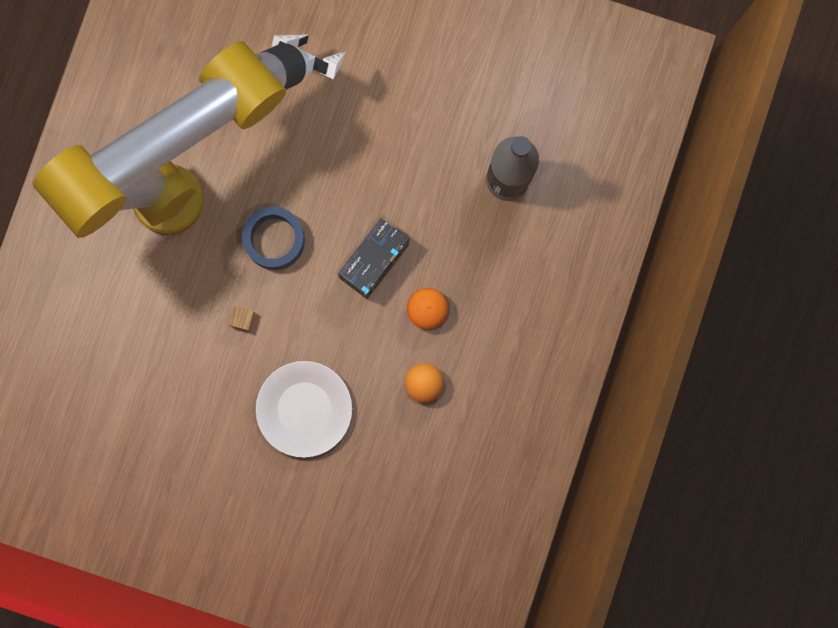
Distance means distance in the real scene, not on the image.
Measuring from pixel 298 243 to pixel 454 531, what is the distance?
55.9cm

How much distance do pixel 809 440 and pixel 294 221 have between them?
1386mm

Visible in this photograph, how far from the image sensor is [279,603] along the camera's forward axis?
260.1 cm

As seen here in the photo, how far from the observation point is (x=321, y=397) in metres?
2.627

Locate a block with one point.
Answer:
(242, 318)

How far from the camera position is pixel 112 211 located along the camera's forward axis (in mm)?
2234

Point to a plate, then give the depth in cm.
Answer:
[304, 409], 262.5 cm

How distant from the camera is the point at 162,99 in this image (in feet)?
8.769

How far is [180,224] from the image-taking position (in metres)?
2.619

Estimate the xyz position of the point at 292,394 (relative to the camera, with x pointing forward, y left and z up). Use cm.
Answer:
(262.7, 21.7, -13.9)

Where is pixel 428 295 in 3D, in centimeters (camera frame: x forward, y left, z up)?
(258.8, -1.6, 3.2)

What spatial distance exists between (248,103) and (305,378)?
0.536 meters

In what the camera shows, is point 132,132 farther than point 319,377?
No

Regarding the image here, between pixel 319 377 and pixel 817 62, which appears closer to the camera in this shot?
pixel 319 377

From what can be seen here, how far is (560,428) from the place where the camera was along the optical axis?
2.632 meters

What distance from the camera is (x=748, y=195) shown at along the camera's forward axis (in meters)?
3.415

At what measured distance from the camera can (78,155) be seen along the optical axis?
2196 millimetres

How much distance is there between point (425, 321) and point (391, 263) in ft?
0.374

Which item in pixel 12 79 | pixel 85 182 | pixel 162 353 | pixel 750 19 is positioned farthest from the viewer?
pixel 12 79
